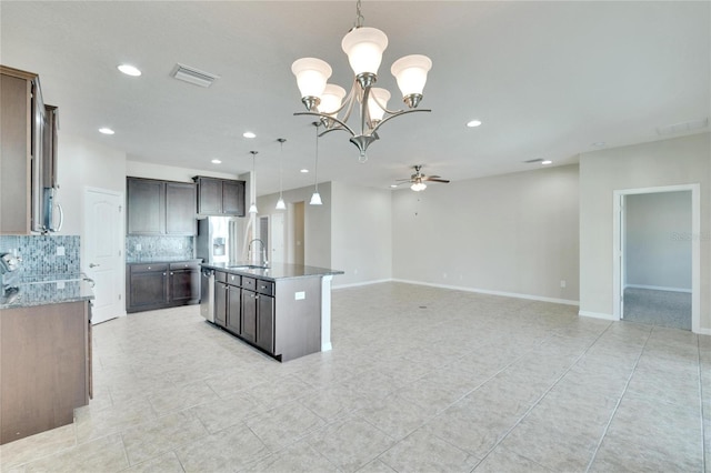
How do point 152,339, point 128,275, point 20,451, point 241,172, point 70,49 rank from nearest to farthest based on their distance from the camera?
point 20,451, point 70,49, point 152,339, point 128,275, point 241,172

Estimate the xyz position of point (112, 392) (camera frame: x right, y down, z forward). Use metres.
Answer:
(-2.12, 1.36, 2.79)

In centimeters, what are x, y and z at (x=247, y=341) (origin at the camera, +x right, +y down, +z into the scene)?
(-137, 133, 405)

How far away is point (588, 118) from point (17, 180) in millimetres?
5478

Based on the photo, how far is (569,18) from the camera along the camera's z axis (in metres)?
2.07

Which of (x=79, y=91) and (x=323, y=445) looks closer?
(x=323, y=445)

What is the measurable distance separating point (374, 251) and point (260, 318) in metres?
5.81

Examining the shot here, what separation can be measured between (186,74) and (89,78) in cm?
90

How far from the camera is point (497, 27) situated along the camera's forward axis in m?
2.16

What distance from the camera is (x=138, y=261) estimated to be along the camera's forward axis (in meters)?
5.91

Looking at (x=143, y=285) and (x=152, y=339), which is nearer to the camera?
(x=152, y=339)

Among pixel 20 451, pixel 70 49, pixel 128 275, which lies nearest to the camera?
pixel 20 451

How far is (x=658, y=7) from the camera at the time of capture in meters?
1.99

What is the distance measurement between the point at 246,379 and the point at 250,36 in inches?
114

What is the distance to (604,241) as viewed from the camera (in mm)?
5164

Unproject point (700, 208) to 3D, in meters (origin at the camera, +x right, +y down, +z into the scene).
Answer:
(4.79, -0.39, 4.43)

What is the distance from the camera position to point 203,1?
1.91 m

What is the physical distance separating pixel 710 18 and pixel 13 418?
5.29 metres

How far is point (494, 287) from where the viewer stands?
7512 millimetres

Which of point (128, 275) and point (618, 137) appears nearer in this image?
point (618, 137)

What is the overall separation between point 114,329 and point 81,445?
3.07m

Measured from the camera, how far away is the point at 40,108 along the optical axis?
264cm

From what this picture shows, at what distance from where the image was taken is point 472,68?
2691mm
